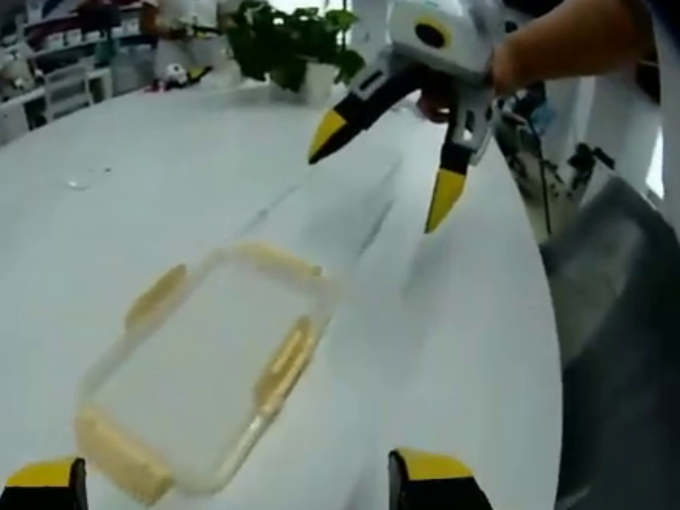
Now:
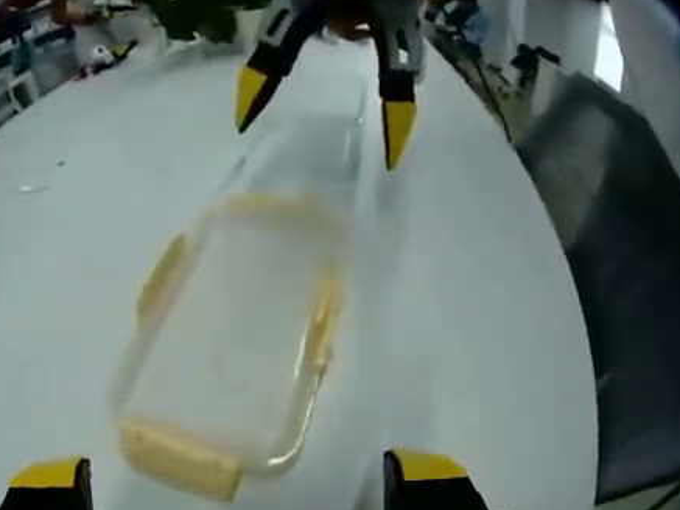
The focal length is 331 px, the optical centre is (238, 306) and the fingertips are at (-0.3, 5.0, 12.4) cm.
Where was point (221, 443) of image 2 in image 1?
[161, 453]
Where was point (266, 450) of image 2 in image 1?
[200, 471]
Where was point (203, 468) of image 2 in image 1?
[137, 469]
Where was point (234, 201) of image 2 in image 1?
[245, 246]
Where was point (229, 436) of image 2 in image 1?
[172, 450]
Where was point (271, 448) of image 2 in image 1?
[204, 470]
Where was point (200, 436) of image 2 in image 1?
[144, 442]
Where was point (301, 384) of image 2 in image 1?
[245, 424]
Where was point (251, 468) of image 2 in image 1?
[182, 482]
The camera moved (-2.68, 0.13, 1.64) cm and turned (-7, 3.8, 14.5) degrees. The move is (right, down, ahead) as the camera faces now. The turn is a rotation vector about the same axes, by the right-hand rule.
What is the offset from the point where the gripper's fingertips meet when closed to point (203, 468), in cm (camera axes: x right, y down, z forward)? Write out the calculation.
In image 1: (137, 469)
Lens distortion: too large to triangulate
Depth by eye ≈ 14.4 cm
Right of the camera ≈ -1.7 cm
Down from the camera ≈ 7.8 cm
Offset = (right, down, depth) - fingertips = (-1.7, 7.8, 14.4) - (-0.3, 5.0, 12.4) = (-1.4, 2.8, 2.0) cm
If I closed now, would that point be between the fingertips? no
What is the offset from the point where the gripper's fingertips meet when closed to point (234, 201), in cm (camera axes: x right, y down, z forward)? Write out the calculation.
In image 1: (245, 246)
Lens distortion: small
Corrected for the turn = (245, 246) rotated by (7, -3.8, -14.5) degrees = (202, 206)
Shift in x = 202 - 234 = -32 px
Pixels from centre = 202 - 238 = -36 px
Depth = (focal length * move right - pixels from centre * move ahead) / shift = (331 * (-2.68) - (-36) * 1.64) / (-32) = (-887.08 - (-59.04)) / (-32) = -828.04 / (-32) = 25.9 cm
Right of the camera ≈ -0.3 cm
Down from the camera ≈ -8.5 cm
Offset = (right, down, depth) - fingertips = (-0.3, -8.5, 25.9) - (-0.3, 5.0, 12.4) = (0.0, -13.5, 13.5) cm
If I closed now, would that point be between the fingertips? no
